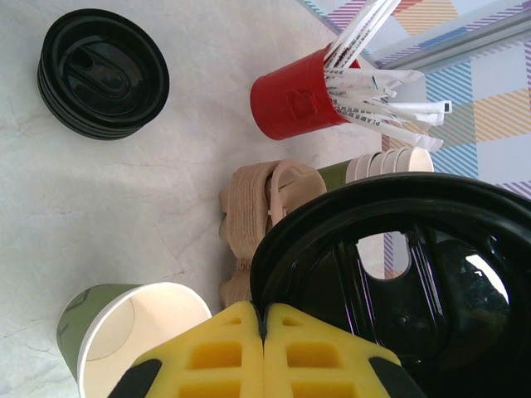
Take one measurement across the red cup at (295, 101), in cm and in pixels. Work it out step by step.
Actual size ≈ 8.4 cm
Edges: (286, 66), (304, 133)
Size in the image = √((304 - 286)² + (133 - 66)²) = 69 px
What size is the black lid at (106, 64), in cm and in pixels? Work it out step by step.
Actual size ≈ 9.5 cm
Edges: (83, 134), (122, 18)
Size in the image = √((122 - 83)² + (134 - 18)²) = 122 px
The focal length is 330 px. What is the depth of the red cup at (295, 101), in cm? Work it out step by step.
Distance from the camera = focal length · actual size / size in the image = 330 · 8.4 / 69 = 40.2 cm
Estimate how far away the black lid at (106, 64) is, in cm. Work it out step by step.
Distance from the camera = focal length · actual size / size in the image = 330 · 9.5 / 122 = 25.7 cm
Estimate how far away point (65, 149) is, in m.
0.27
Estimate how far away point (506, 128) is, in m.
0.62
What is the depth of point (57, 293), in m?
0.26
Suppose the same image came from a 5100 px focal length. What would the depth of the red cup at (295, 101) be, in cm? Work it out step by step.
Distance from the camera = focal length · actual size / size in the image = 5100 · 8.4 / 69 = 620.9 cm
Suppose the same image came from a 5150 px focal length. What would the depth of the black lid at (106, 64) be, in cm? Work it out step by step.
Distance from the camera = focal length · actual size / size in the image = 5150 · 9.5 / 122 = 401.0 cm
